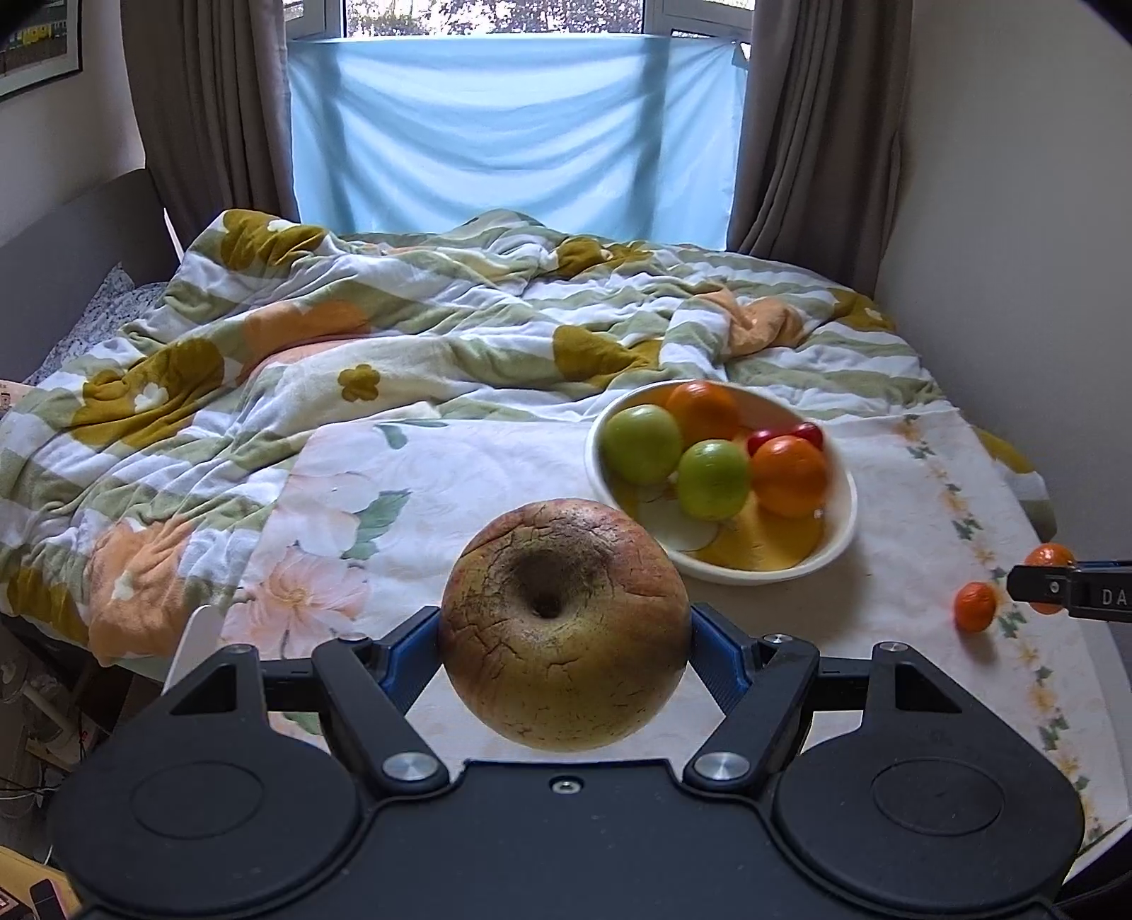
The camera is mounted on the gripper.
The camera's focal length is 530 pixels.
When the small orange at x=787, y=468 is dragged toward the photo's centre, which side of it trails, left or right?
right
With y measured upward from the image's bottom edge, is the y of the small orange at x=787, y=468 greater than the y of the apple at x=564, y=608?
yes
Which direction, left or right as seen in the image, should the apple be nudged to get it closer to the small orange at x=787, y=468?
right
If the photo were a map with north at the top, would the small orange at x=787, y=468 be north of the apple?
yes
